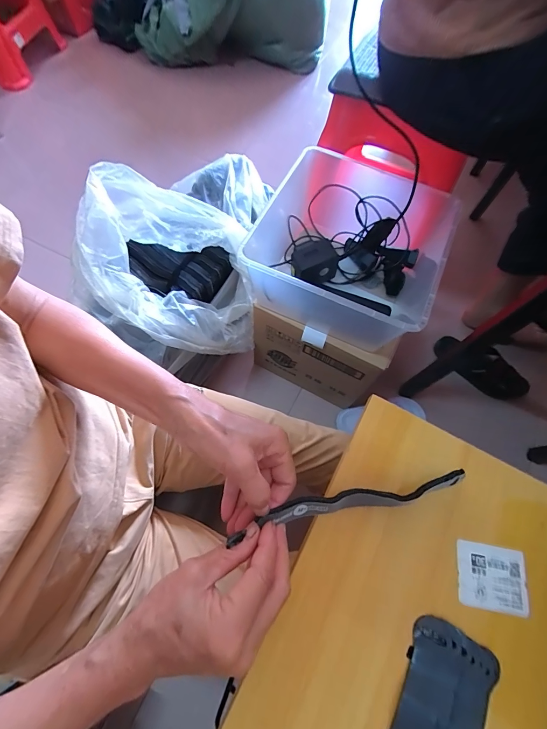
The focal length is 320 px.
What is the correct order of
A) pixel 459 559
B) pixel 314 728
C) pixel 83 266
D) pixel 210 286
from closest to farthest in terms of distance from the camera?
pixel 314 728, pixel 459 559, pixel 83 266, pixel 210 286

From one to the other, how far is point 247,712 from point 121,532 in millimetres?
202

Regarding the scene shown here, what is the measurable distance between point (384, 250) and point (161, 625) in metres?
0.65

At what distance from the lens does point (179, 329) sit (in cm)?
57.6

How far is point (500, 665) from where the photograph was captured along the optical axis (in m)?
0.25

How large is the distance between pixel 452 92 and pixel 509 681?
2.426 ft

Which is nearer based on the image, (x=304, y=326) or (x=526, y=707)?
(x=526, y=707)

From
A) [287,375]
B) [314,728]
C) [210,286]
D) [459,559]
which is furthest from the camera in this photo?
[287,375]

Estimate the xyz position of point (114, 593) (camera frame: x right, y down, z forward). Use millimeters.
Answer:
(-169, 243, 342)

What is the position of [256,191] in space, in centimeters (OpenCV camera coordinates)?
(-4.1, -40.7, 75.8)

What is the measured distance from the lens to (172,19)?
1.36 metres

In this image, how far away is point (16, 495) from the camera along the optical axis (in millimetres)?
248

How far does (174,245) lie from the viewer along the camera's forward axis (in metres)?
0.68

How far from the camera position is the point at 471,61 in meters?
0.45

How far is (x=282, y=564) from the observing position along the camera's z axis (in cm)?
23.5

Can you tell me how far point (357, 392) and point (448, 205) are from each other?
1.304ft

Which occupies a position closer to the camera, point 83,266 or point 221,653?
point 221,653

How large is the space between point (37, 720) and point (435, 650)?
273mm

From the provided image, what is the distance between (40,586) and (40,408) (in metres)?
0.15

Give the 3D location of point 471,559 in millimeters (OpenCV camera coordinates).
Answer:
(173, 171, 282)

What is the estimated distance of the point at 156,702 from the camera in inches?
24.01

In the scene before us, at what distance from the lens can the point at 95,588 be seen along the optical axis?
0.33m

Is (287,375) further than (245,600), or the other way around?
(287,375)
